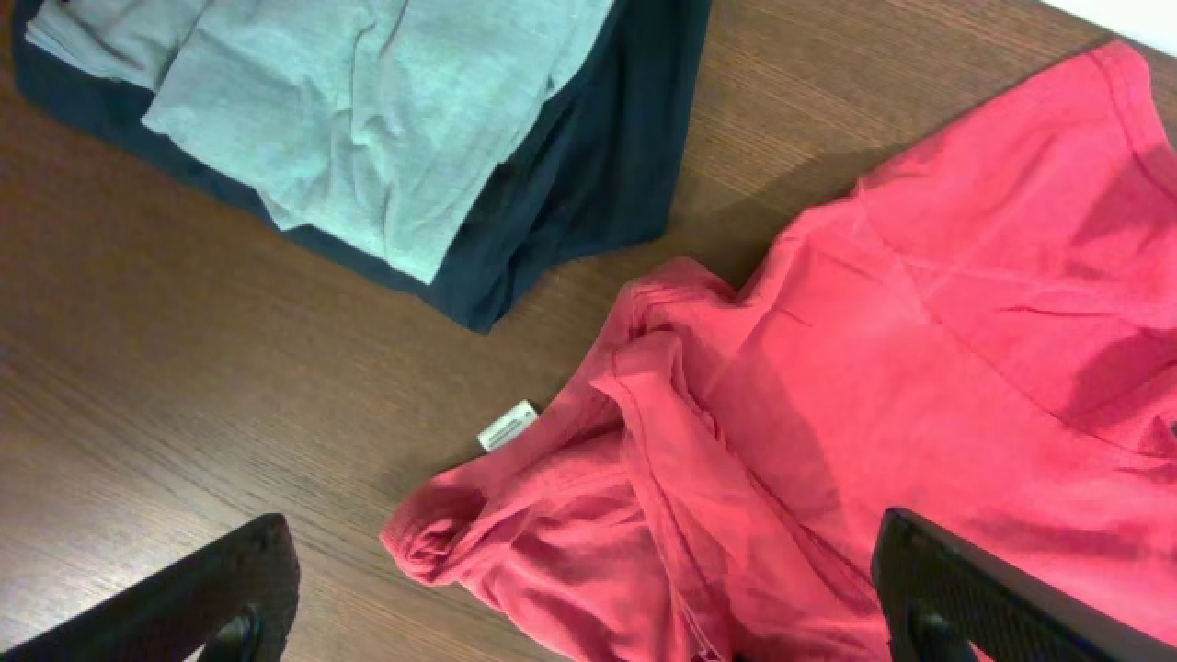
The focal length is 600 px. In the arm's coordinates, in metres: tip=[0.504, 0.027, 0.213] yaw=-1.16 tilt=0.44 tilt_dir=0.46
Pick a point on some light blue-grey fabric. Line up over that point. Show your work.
Light blue-grey fabric: at (354, 102)
Spot straight below the gripper: (599, 393)
Offset right in the picture ≈ -0.100 m
Offset up in the picture ≈ 0.122 m
Picture right, in the arm's axes = (cos(yaw), sin(yaw)) = (cos(-1.16), sin(-1.16)) = (0.399, -0.917)
Picture up, in the arm's axes = (-sin(yaw), cos(yaw)) = (0.917, 0.399)
Move = offset right × picture right + offset up × picture up = -0.100 × (0.399, -0.917) + 0.122 × (0.917, 0.399) = (0.072, 0.140) m
Goal = tip + move = (0.504, 0.027) + (0.072, 0.140) = (0.576, 0.167) m
Distance to move = √(0.072² + 0.140²) = 0.157 m
Lined up before the move (within 0.02 m)? 0.157 ≥ 0.02, so no
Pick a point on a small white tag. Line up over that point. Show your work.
Small white tag: at (521, 416)
Spot straight below the gripper: (599, 393)
Offset right in the picture ≈ -0.041 m
Offset up in the picture ≈ -0.015 m
Picture right, in the arm's axes = (cos(yaw), sin(yaw)) = (cos(-1.16), sin(-1.16)) = (0.399, -0.917)
Picture up, in the arm's axes = (-sin(yaw), cos(yaw)) = (0.917, 0.399)
Move = offset right × picture right + offset up × picture up = -0.041 × (0.399, -0.917) + (-0.015) × (0.917, 0.399) = (-0.030, 0.032) m
Goal = tip + move = (0.504, 0.027) + (-0.030, 0.032) = (0.474, 0.059) m
Distance to move = √((-0.030)² + 0.032²) = 0.044 m
Lined up before the move (within 0.02 m)? 0.044 ≥ 0.02, so no
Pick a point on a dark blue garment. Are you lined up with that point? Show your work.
Dark blue garment: at (574, 201)
Spot straight below the gripper: (599, 393)
Offset right in the picture ≈ -0.013 m
Offset up in the picture ≈ 0.093 m
Picture right, in the arm's axes = (cos(yaw), sin(yaw)) = (cos(-1.16), sin(-1.16)) = (0.399, -0.917)
Picture up, in the arm's axes = (-sin(yaw), cos(yaw)) = (0.917, 0.399)
Move = offset right × picture right + offset up × picture up = -0.013 × (0.399, -0.917) + 0.093 × (0.917, 0.399) = (0.080, 0.049) m
Goal = tip + move = (0.504, 0.027) + (0.080, 0.049) = (0.584, 0.076) m
Distance to move = √(0.080² + 0.049²) = 0.094 m
Lined up (within 0.02 m)? 0.094 ≥ 0.02, so no
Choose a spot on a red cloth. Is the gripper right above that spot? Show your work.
Red cloth: at (929, 374)
Spot straight below the gripper: (599, 393)
Offset right in the picture ≈ 0.166 m
Offset up in the picture ≈ 0.011 m
Picture right, in the arm's axes = (cos(yaw), sin(yaw)) = (cos(-1.16), sin(-1.16)) = (0.399, -0.917)
Picture up, in the arm's axes = (-sin(yaw), cos(yaw)) = (0.917, 0.399)
Move = offset right × picture right + offset up × picture up = 0.166 × (0.399, -0.917) + 0.011 × (0.917, 0.399) = (0.076, -0.148) m
Goal = tip + move = (0.504, 0.027) + (0.076, -0.148) = (0.580, -0.121) m
Distance to move = √(0.076² + (-0.148)²) = 0.166 m
Lined up (within 0.02 m)? 0.166 ≥ 0.02, so no
